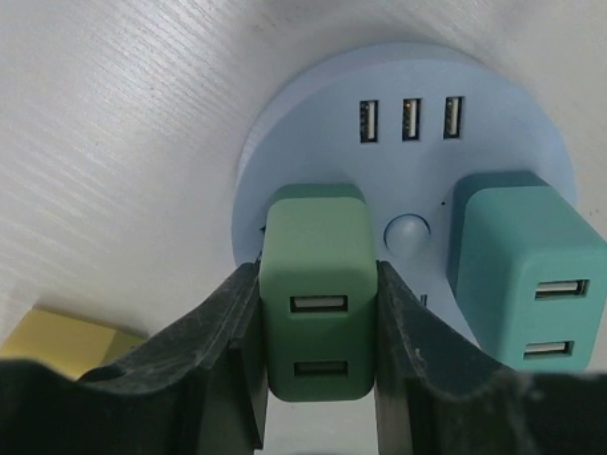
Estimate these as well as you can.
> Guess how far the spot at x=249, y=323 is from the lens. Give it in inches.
roughly 3.8 inches
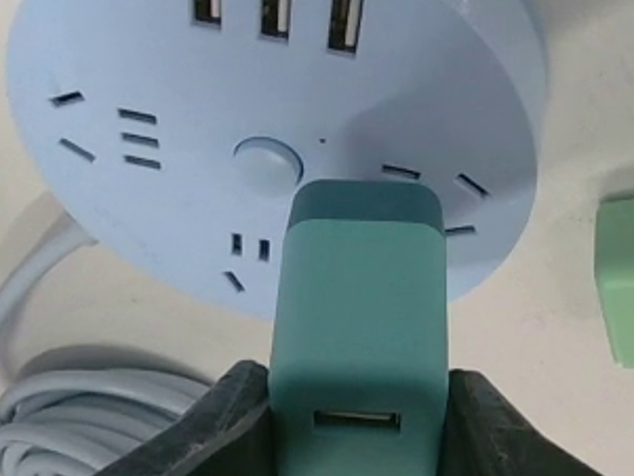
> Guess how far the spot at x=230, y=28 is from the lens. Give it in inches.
roughly 5.6 inches
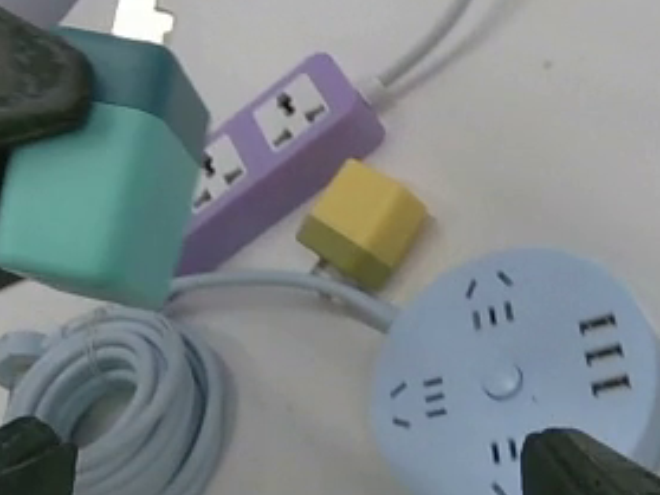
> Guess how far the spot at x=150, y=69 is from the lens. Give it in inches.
roughly 6.6 inches
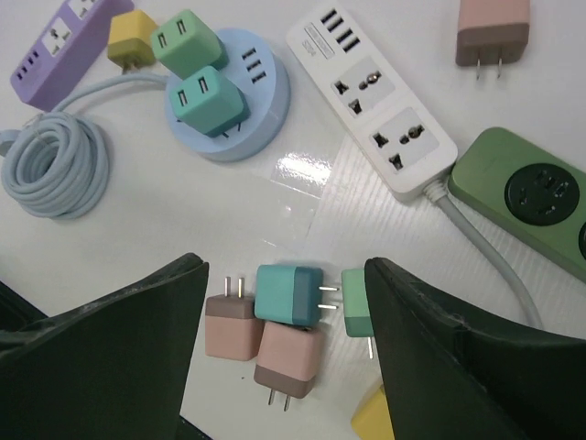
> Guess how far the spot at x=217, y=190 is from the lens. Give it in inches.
roughly 12.4 inches
